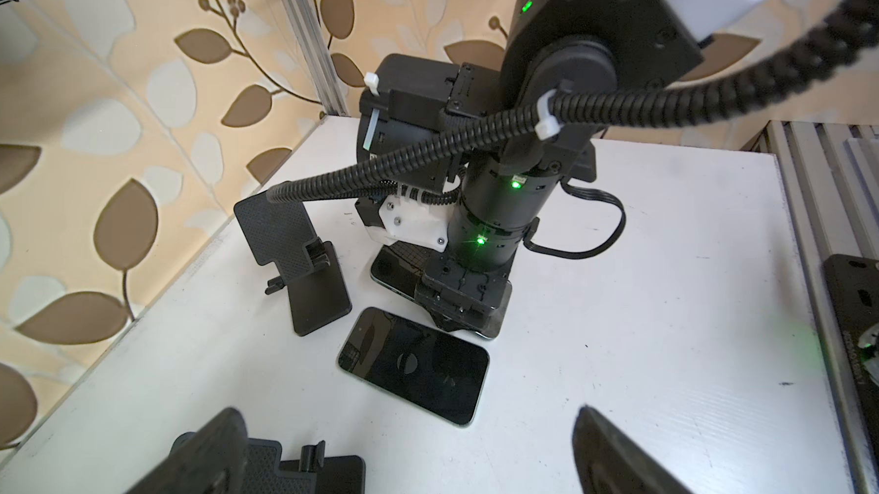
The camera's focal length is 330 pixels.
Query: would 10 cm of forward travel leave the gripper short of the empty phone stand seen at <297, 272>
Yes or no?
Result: yes
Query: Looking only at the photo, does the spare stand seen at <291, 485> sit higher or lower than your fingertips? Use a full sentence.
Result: The spare stand seen at <291, 485> is lower in the photo.
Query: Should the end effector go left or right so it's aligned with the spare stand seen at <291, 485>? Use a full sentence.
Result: Measured against the claw, the spare stand seen at <291, 485> lies left.
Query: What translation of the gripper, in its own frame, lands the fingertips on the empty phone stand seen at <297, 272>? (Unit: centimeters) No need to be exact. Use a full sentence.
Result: Measured from the fingertips in gripper coordinates, the empty phone stand seen at <297, 272> lies 12 cm left, 10 cm down and 25 cm forward.
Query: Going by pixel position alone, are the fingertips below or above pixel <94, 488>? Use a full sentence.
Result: In the 2D image, the fingertips are above pixel <94, 488>.
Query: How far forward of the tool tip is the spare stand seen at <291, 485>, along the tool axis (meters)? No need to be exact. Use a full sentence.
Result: Measured along the approach axis, the fingertips are short of the spare stand seen at <291, 485> by 0.07 m.
